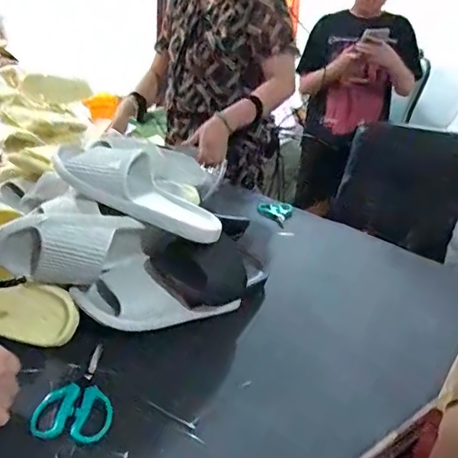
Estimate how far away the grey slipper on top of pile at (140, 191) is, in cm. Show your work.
Opposite edges: (57, 150), (221, 223)
Real span across the line of sight ≈ 26.5 cm
Span in pixels = √((221 - 57)² + (223 - 150)²) = 180 px
Focal length ≈ 490 px
Depth = focal length · real span / span in pixels = 490 · 26.5 / 180 = 72.1 cm
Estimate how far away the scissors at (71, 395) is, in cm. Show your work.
Opposite edges: (28, 424), (102, 351)
Real span across the line of sight ≈ 12.7 cm
Span in pixels = √((102 - 28)² + (424 - 351)²) = 104 px
Depth = focal length · real span / span in pixels = 490 · 12.7 / 104 = 59.8 cm
